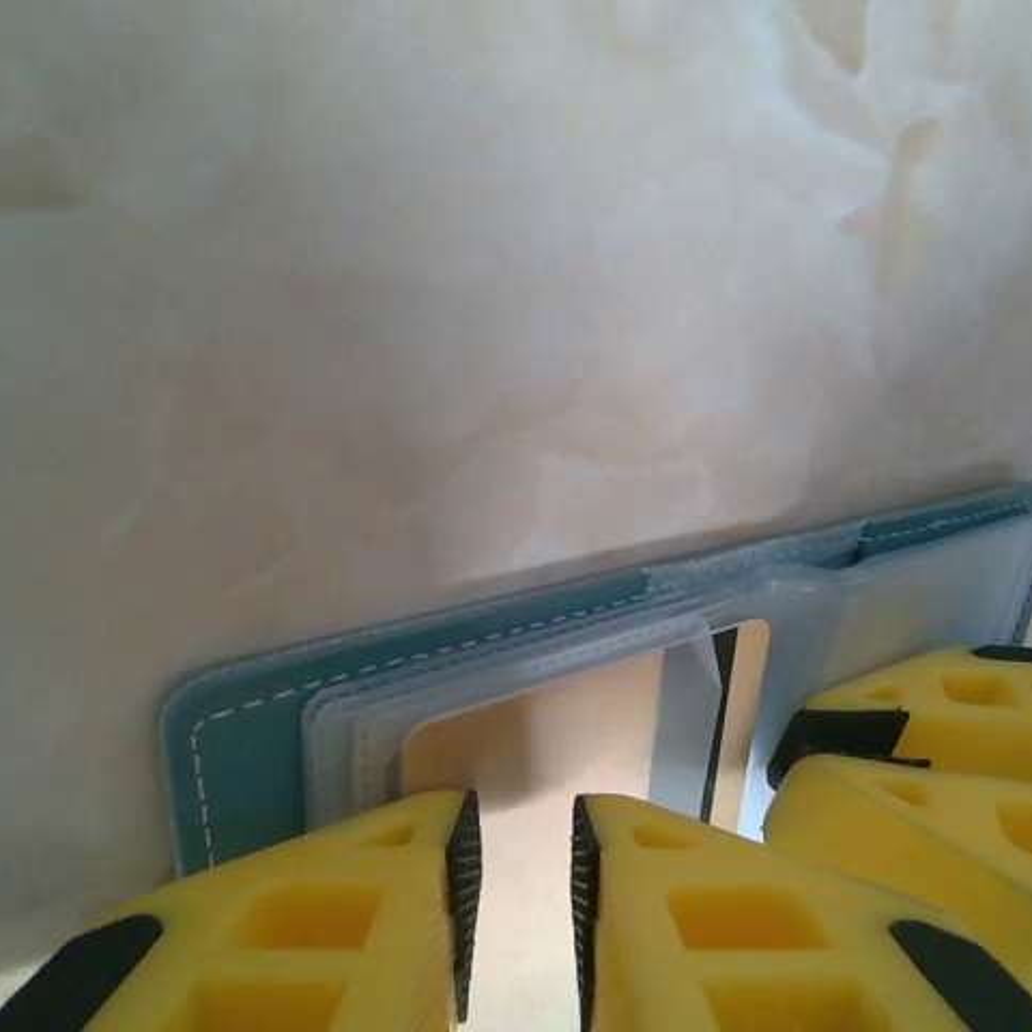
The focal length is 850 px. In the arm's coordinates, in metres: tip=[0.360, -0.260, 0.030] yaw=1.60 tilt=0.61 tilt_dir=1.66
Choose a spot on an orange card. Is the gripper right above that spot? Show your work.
Orange card: pixel (532, 742)
Spot straight below the gripper: (485, 791)
Error right in the picture ≈ 0.006 m
Error up in the picture ≈ 0.005 m
Picture right, in the arm's axes = (cos(yaw), sin(yaw)) = (cos(1.60), sin(1.60)) = (-0.029, 1.000)
Picture up, in the arm's axes = (-sin(yaw), cos(yaw)) = (-1.000, -0.029)
Move = error right × picture right + error up × picture up = 0.006 × (-0.029, 1.000) + 0.005 × (-1.000, -0.029) = (-0.005, 0.006) m
Goal = tip + move = (0.360, -0.260) + (-0.005, 0.006) = (0.355, -0.254) m
Length of the move = √((-0.005)² + 0.006²) = 0.008 m
Lined up (within 0.02 m)? 0.008 < 0.02, so yes
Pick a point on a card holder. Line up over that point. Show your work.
Card holder: pixel (241, 742)
Spot straight below the gripper: (485, 791)
Error right in the picture ≈ -0.026 m
Error up in the picture ≈ 0.017 m
Picture right, in the arm's axes = (cos(yaw), sin(yaw)) = (cos(1.60), sin(1.60)) = (-0.029, 1.000)
Picture up, in the arm's axes = (-sin(yaw), cos(yaw)) = (-1.000, -0.029)
Move = error right × picture right + error up × picture up = -0.026 × (-0.029, 1.000) + 0.017 × (-1.000, -0.029) = (-0.016, -0.026) m
Goal = tip + move = (0.360, -0.260) + (-0.016, -0.026) = (0.344, -0.286) m
Length of the move = √((-0.016)² + (-0.026)²) = 0.031 m
Lined up before the move (within 0.02 m)? 0.031 ≥ 0.02, so no
